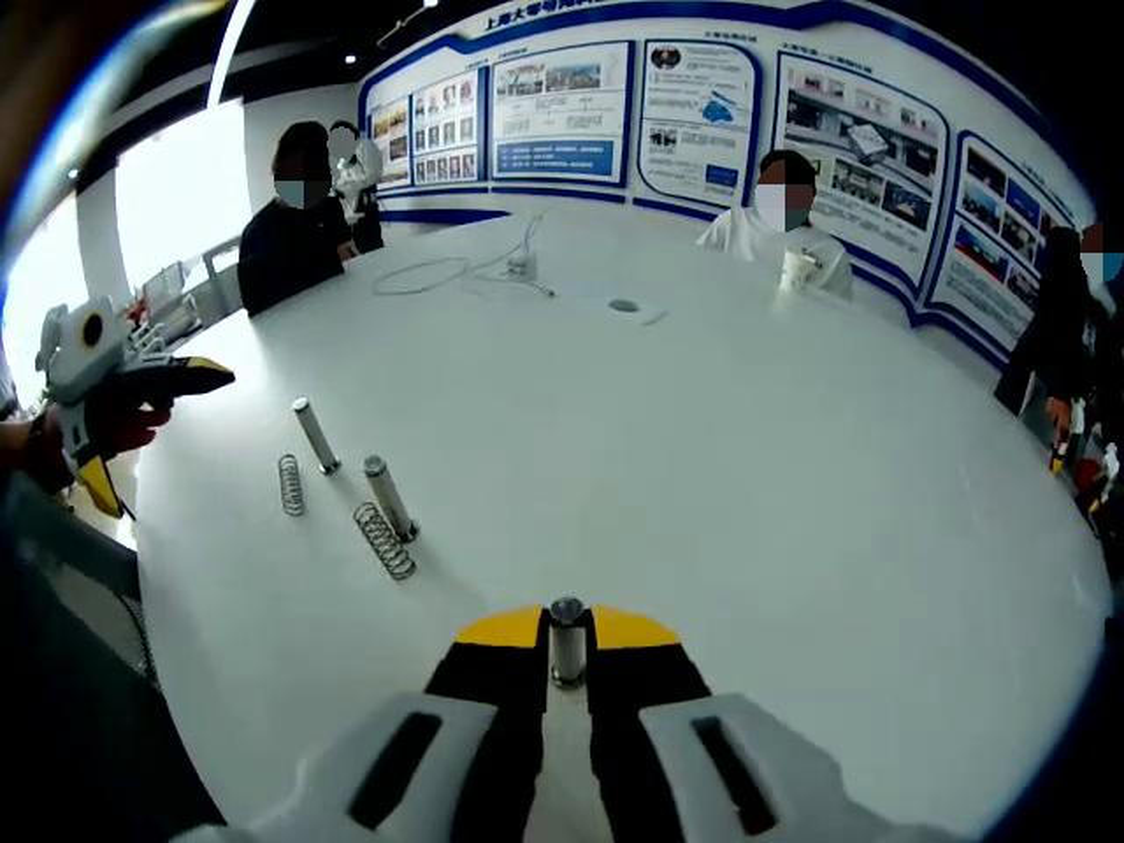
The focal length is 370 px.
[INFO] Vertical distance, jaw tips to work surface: 4.6 cm
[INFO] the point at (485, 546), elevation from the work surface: 0.0 cm
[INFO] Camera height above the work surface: 17.5 cm
